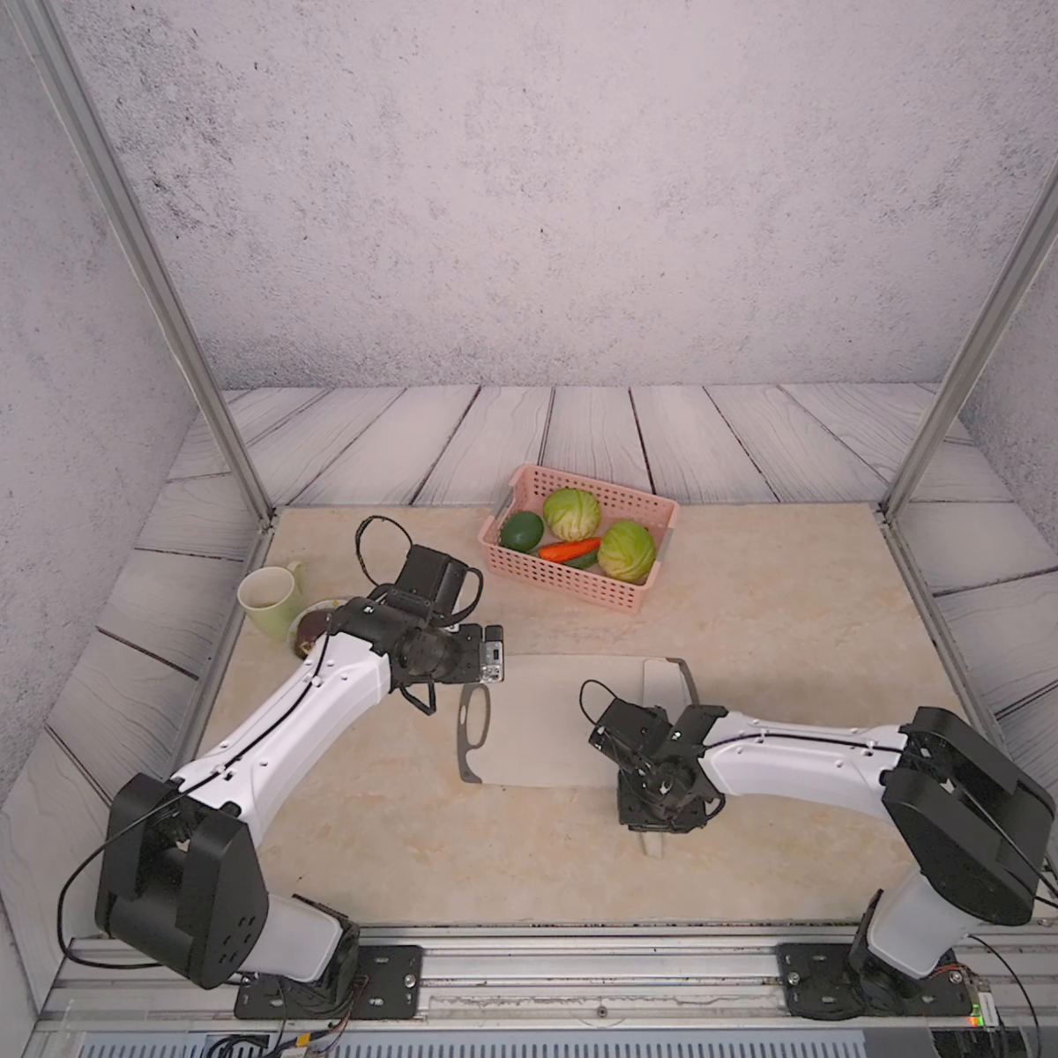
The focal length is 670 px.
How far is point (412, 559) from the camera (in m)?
0.67
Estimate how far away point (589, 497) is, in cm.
115.7
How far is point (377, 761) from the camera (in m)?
0.92
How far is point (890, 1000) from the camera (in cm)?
64.4
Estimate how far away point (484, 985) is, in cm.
75.8
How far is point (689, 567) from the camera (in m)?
1.17
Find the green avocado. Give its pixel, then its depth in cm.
(521, 530), 114.4 cm
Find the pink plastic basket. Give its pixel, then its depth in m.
(532, 486), 1.221 m
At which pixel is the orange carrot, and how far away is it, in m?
(558, 554), 1.129 m
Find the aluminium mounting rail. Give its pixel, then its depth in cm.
(554, 992), 74.2 cm
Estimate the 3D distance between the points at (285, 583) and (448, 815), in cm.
41.6
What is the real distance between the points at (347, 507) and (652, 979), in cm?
90.7
